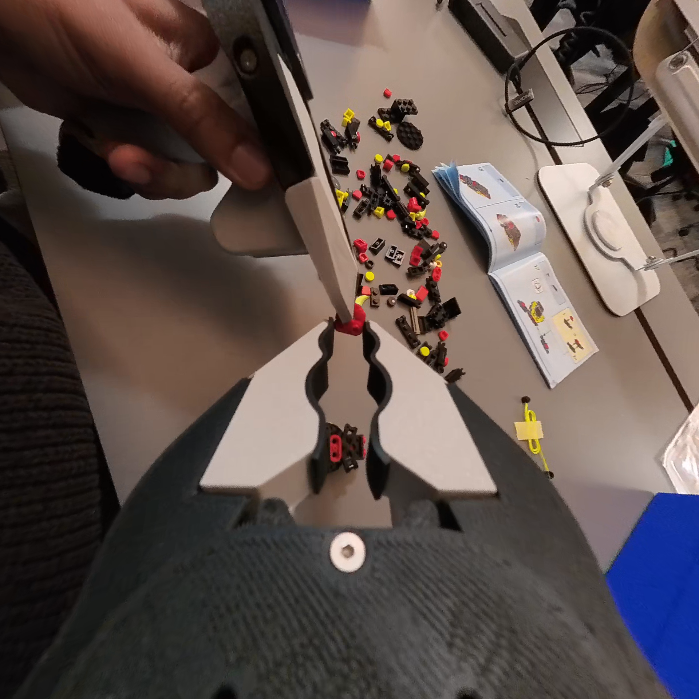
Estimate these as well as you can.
viewer distance to the open instruction booklet @ [522, 264] (millimetres): 328
camera proximity the spot at [19, 107] vs the spot at [687, 465]: spot at [19, 107]
nearest to cam (the spot at [481, 285]|the spot at [235, 567]): spot at [235, 567]
